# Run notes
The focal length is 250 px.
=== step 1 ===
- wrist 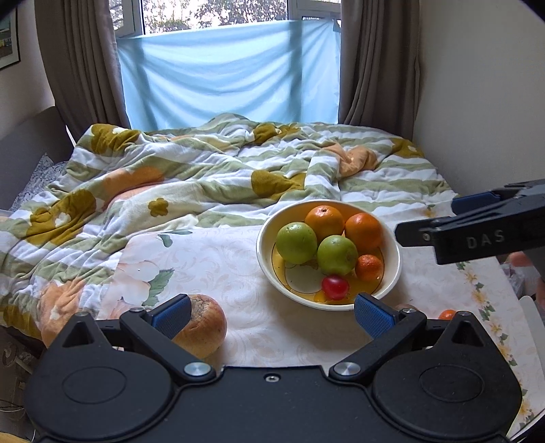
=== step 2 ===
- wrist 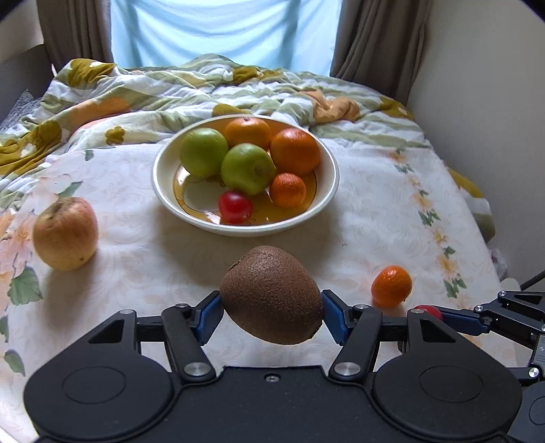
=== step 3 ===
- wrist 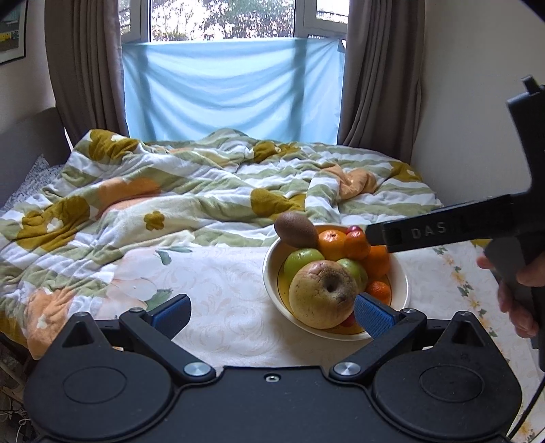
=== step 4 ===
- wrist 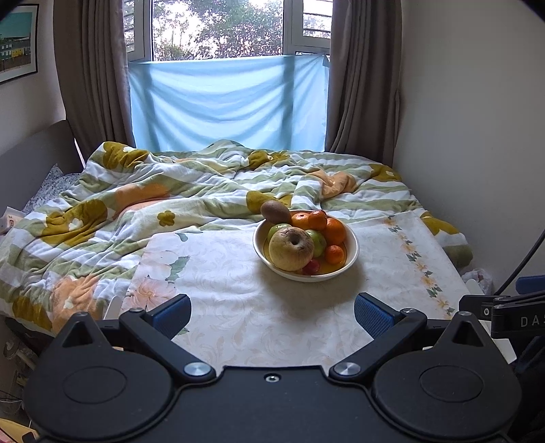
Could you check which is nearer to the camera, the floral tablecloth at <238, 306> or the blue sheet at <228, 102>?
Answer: The floral tablecloth
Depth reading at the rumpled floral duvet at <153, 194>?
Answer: 94.7 centimeters
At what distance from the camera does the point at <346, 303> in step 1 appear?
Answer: 29.9 centimeters
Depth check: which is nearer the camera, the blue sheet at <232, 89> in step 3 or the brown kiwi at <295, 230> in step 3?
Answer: The brown kiwi
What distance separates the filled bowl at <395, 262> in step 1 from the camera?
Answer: 31.4 centimeters
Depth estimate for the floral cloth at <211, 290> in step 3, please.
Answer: 33.0 centimeters
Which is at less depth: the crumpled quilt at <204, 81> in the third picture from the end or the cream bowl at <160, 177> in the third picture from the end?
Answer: The cream bowl
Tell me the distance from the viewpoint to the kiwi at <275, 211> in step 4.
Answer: 48.0 centimeters
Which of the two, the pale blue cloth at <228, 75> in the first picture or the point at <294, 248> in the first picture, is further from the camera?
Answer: The pale blue cloth at <228, 75> in the first picture
